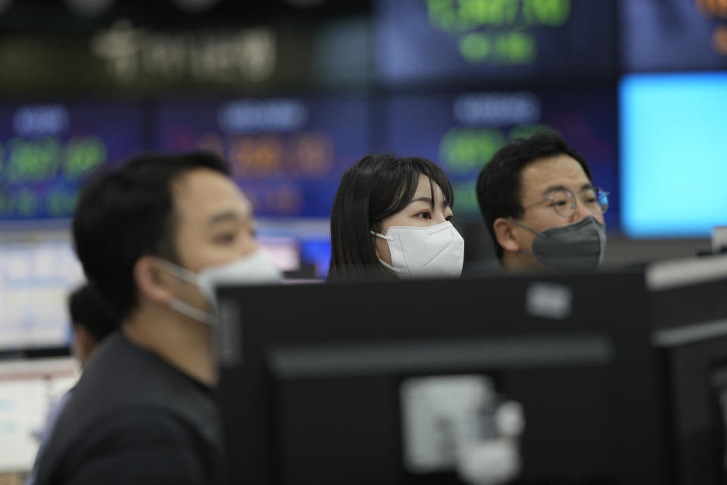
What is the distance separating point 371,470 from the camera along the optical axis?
69.9 inches

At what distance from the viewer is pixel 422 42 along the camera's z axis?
353 inches

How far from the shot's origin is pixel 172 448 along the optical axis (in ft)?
7.01

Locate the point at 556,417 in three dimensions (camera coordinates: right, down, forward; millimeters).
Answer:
(194, 176, 1809)

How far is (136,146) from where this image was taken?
31.7 ft

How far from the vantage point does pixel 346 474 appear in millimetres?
1775

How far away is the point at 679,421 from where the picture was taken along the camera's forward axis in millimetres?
1896

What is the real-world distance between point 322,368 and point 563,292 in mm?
267

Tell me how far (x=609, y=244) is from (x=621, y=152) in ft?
1.49

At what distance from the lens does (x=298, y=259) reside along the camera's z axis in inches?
335

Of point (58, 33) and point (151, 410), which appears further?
point (58, 33)

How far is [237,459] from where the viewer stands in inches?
70.4

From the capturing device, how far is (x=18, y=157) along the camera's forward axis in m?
9.55

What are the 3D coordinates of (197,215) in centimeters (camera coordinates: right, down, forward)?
(-23, -4, 248)

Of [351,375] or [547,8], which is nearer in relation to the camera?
[351,375]

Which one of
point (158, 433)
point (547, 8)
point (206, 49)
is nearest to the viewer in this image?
point (158, 433)

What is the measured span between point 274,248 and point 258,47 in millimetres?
2135

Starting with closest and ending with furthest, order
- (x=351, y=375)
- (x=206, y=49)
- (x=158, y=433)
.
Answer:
(x=351, y=375), (x=158, y=433), (x=206, y=49)

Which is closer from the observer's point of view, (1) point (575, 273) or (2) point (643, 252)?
(1) point (575, 273)

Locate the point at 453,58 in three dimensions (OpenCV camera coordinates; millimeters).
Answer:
(446, -913, 8914)

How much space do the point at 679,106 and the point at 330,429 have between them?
283 inches

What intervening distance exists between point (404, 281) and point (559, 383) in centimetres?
19

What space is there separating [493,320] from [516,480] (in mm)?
163
